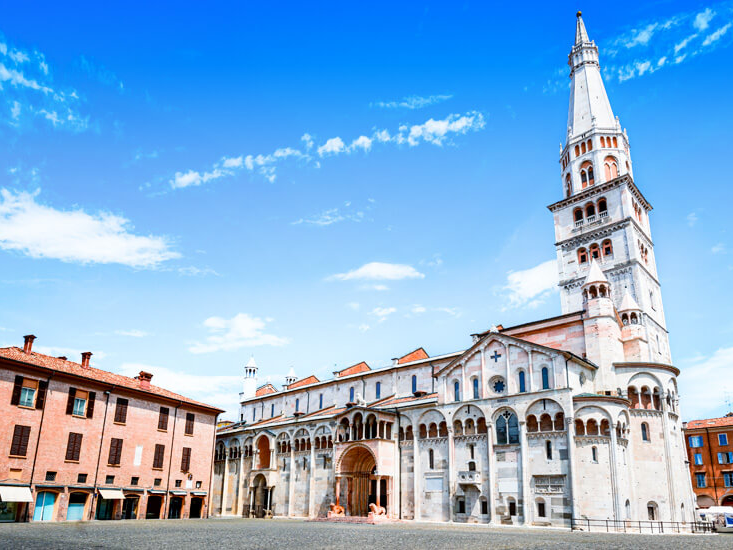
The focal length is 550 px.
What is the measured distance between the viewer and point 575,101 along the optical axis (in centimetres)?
5917

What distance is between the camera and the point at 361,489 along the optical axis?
46.6 metres

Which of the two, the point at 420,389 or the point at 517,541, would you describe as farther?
the point at 420,389

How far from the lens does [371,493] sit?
45993mm

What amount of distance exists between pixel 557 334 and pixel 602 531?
48.4 ft

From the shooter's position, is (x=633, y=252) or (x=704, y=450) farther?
(x=704, y=450)

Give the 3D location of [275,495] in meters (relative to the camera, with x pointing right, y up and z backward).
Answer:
(-8.67, -21.07, -52.80)

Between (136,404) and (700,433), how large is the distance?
58.1 meters

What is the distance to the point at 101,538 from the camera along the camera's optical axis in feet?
66.1

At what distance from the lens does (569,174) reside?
57058mm

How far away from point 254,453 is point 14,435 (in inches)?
1024

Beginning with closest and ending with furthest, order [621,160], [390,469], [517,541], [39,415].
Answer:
[517,541] → [39,415] → [390,469] → [621,160]

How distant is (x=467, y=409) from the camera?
4140 cm

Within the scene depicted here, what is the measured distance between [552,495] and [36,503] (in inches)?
1292

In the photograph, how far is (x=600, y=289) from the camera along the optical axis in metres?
41.2

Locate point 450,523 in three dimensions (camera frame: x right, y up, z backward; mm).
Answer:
(5861, -17315, -38379)

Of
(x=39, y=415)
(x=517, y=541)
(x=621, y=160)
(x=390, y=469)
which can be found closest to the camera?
(x=517, y=541)

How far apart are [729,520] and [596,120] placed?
38156 millimetres

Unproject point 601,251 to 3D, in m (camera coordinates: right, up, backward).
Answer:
(22.11, 2.20, -51.70)

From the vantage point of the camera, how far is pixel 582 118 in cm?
5742

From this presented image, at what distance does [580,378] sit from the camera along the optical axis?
38.2 meters

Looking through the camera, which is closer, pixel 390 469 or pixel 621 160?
pixel 390 469

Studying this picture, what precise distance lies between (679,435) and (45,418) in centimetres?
4341
